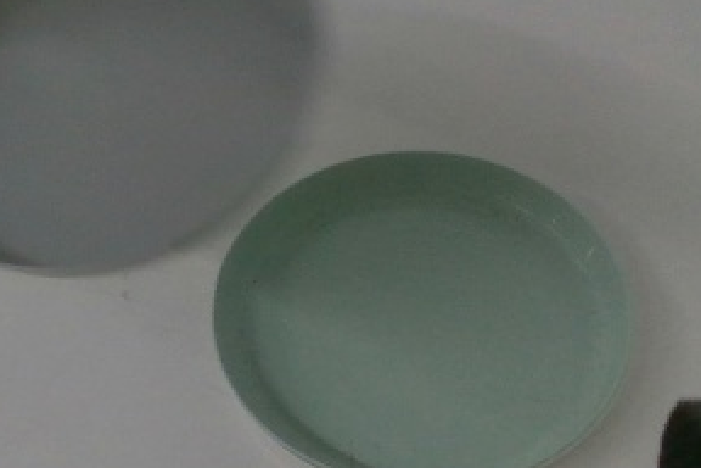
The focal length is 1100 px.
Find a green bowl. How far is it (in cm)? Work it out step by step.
Position in the image: (419, 318)
Edges: (215, 322), (629, 322)
Size in pixels = 629 - 215 = 414 px
True size ≈ 18.3 cm
Depth = focal length · true size / size in pixels = 1100 · 18.3 / 414 = 48.6 cm
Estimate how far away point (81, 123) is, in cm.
44.4
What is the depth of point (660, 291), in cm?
50.6
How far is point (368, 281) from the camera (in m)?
0.53
